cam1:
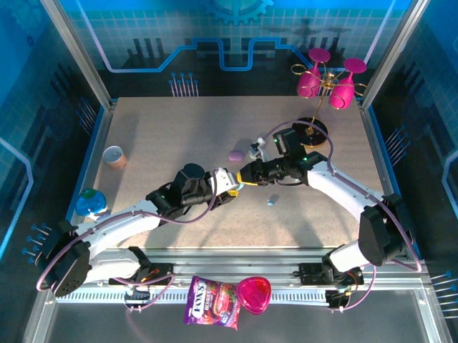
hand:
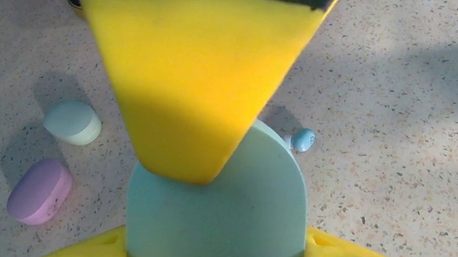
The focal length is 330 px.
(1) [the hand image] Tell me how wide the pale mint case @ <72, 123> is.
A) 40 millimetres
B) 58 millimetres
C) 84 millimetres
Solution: B
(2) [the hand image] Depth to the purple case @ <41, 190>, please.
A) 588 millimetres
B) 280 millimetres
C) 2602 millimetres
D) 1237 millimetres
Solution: B
